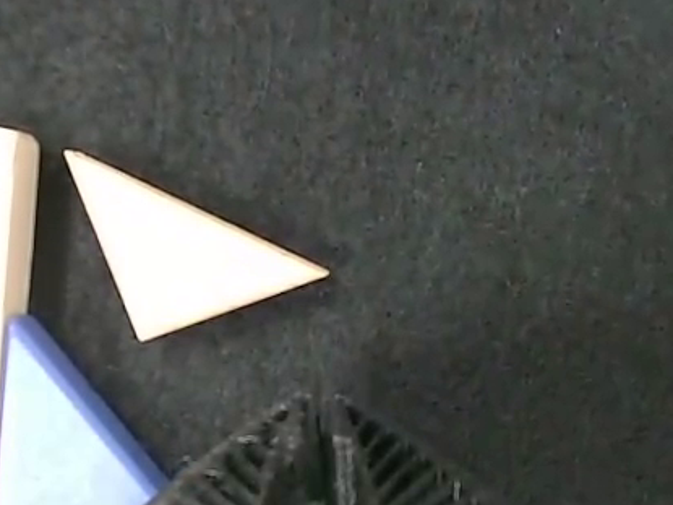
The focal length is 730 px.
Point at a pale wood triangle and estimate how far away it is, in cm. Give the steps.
Position in the image: (184, 250)
Edge pixels: (136, 339), (198, 208)
Apparent size = √((198 - 136)² + (339 - 208)²) = 145 px
Actual size ≈ 2.6 cm
Depth = focal length × actual size / apparent size = 730 × 2.6 / 145 = 13.1 cm
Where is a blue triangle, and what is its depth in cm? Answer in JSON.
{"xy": [59, 463], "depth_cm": 13.2}
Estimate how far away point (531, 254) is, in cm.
13.5
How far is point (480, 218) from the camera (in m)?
0.135
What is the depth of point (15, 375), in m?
0.131
